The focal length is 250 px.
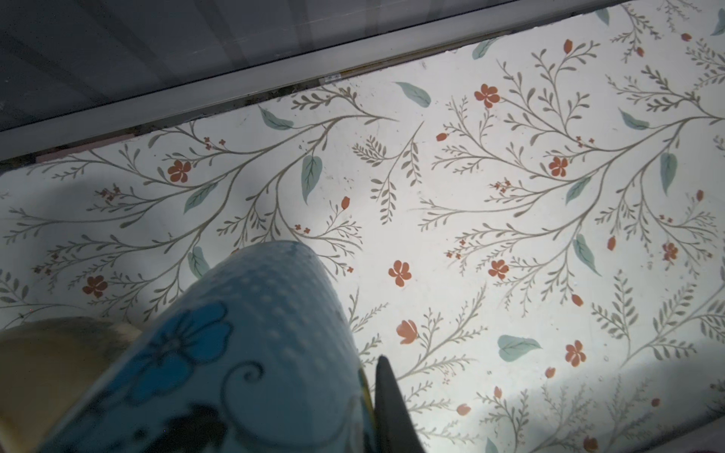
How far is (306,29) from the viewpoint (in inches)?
7.85

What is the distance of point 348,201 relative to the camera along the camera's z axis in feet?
0.619

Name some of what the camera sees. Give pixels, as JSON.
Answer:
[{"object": "blue mug", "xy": [255, 353]}]

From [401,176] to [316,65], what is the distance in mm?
113

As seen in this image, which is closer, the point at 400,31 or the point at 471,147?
the point at 471,147

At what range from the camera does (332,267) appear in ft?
0.606

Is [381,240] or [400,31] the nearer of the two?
[381,240]

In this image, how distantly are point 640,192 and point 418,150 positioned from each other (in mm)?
180

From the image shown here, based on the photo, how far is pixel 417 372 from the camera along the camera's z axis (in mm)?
183

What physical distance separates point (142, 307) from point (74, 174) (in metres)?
0.101

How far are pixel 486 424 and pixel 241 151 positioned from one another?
0.843 feet

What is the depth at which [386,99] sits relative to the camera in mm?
195

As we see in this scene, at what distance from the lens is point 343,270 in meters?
0.185

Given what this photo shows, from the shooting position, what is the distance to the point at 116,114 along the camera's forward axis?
201 millimetres

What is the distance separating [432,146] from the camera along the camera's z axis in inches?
7.67

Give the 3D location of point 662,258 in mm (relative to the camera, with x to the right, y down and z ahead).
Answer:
(234, 23, 198)

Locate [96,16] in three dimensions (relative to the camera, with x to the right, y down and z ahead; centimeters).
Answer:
(-15.7, -11.6, 15.0)
